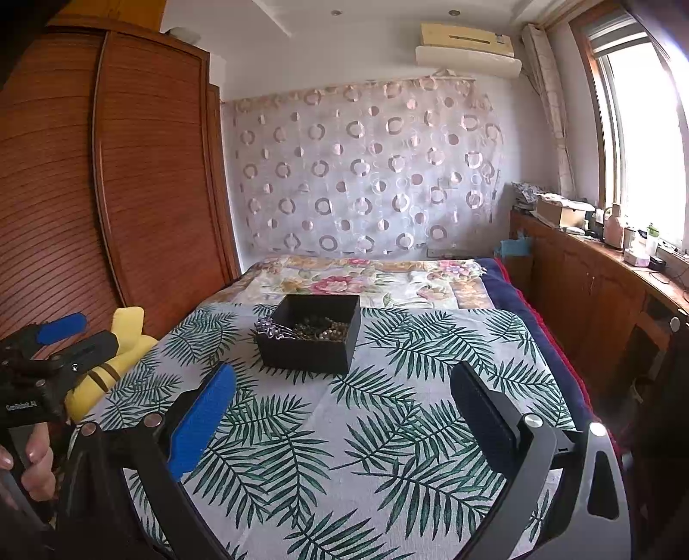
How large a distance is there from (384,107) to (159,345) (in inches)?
83.35

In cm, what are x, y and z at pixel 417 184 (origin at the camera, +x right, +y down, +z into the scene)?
(59.1, -83.7, 192.8)

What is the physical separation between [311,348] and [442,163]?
2.000m

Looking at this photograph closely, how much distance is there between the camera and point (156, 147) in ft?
2.683

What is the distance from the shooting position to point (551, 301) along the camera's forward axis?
130.2cm

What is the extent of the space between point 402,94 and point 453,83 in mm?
441

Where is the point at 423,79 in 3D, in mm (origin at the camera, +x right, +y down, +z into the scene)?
(634, -1670, 1531)

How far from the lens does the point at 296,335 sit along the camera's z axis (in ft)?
1.304

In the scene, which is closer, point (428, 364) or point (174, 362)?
point (428, 364)

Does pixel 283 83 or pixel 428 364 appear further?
pixel 283 83

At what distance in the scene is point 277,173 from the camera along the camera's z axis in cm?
206.6

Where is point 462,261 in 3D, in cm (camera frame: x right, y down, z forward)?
(69.0, -16.9, 142.0)

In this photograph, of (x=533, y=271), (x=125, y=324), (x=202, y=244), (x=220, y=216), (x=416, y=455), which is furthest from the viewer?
(x=533, y=271)

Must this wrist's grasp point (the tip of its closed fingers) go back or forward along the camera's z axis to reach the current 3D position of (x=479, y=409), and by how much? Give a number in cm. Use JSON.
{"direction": "back", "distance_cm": 5.0}

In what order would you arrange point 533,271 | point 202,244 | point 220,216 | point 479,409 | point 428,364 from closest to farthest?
1. point 479,409
2. point 428,364
3. point 202,244
4. point 220,216
5. point 533,271

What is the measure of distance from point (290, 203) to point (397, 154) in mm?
979

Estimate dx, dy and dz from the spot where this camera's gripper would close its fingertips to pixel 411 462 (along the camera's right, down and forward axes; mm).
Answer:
(66, 132, 86)

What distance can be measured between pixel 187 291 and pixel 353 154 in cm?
157.7

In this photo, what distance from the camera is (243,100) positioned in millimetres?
1806

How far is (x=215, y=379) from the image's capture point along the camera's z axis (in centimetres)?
9.4

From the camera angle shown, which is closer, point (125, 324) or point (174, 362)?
point (174, 362)

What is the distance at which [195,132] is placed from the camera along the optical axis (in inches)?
40.83

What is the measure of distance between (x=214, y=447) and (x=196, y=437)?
233 millimetres

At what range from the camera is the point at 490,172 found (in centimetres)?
174.1

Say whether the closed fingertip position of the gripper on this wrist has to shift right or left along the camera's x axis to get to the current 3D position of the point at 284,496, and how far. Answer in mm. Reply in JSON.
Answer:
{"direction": "left", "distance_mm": 57}

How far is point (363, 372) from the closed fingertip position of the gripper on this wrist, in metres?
0.231

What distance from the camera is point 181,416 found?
0.068 m
